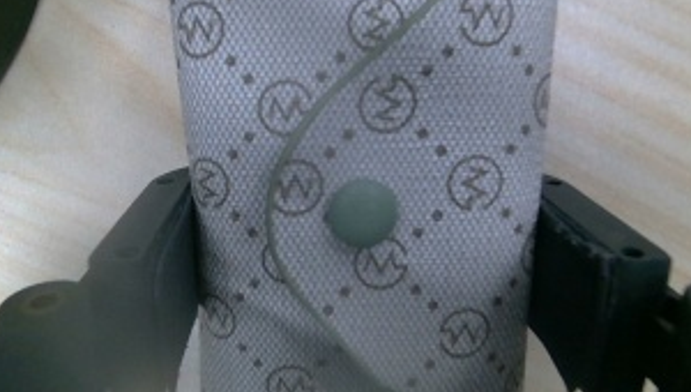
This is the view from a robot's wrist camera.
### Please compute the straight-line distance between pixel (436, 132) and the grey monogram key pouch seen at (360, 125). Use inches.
~0.4 inches

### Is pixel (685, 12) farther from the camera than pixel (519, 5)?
yes

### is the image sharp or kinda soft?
It's a bit soft and grainy, though the larger shapes are still clear.

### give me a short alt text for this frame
Patterned grey pouch between dark gripper jaws

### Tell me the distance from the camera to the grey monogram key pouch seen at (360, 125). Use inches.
~2.7 inches

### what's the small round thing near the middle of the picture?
It's a round grey-green button that looks like a snap fastener.

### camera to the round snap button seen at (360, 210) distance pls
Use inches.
~2.8 inches

